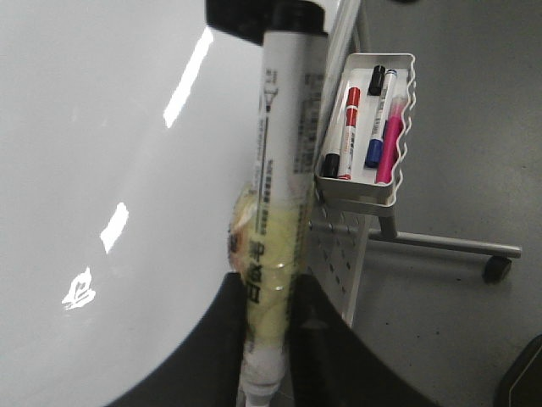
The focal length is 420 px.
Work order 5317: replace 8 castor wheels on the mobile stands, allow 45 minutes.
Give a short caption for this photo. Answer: Gripper holding a pen beside a whiteboard
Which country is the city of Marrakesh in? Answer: Morocco
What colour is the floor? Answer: Grey
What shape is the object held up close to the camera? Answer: It is a long, narrow cylinder.
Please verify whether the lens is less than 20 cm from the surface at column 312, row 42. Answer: Yes
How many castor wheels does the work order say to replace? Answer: 8 castor wheels
